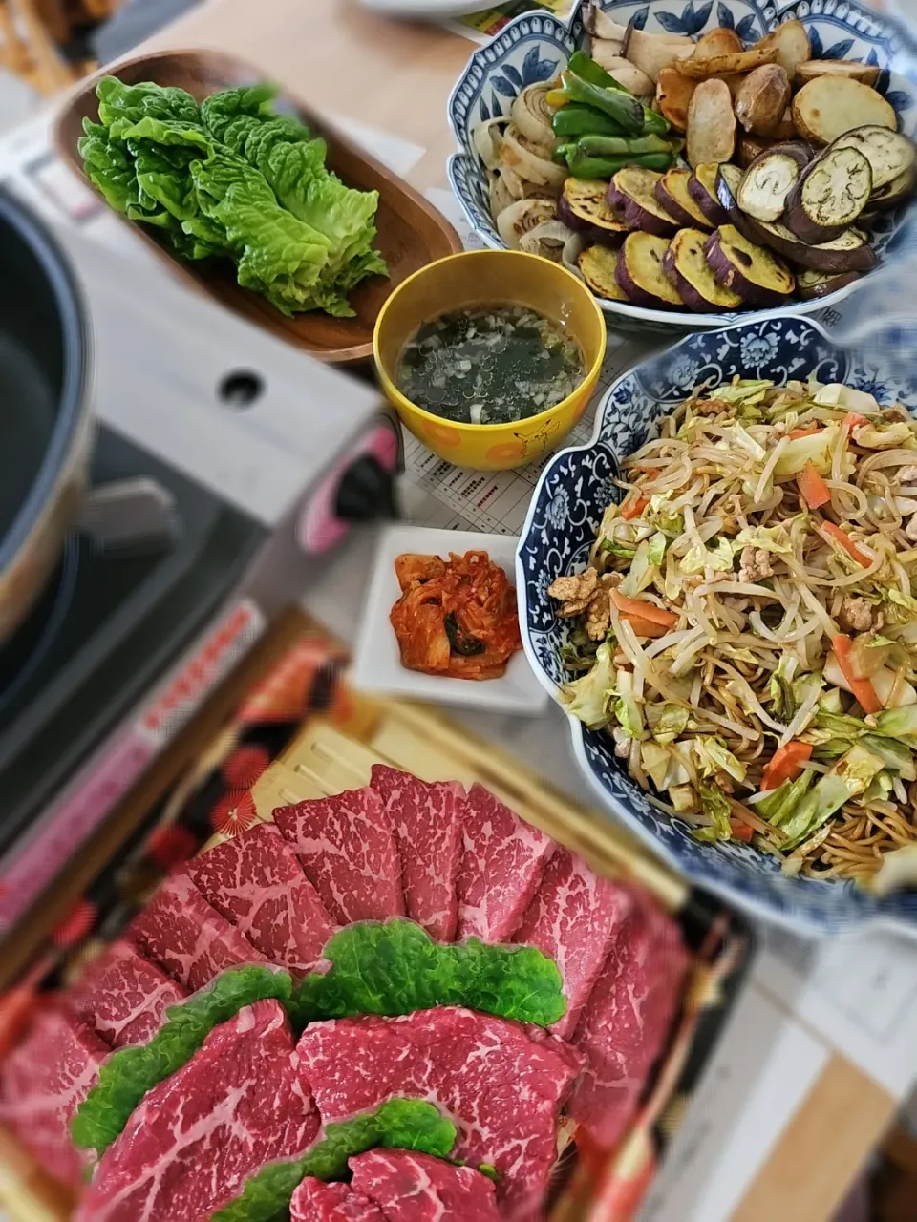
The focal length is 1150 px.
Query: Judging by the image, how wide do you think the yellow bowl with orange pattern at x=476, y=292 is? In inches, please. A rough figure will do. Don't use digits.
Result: Four inches.
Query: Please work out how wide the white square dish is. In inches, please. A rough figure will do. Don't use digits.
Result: Four inches.
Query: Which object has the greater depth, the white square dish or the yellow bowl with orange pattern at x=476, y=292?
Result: The yellow bowl with orange pattern.
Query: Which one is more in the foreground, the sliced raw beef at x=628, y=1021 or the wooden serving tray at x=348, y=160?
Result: The sliced raw beef.
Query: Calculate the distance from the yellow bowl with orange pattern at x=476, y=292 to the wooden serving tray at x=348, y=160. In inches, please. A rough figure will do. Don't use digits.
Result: Five inches.
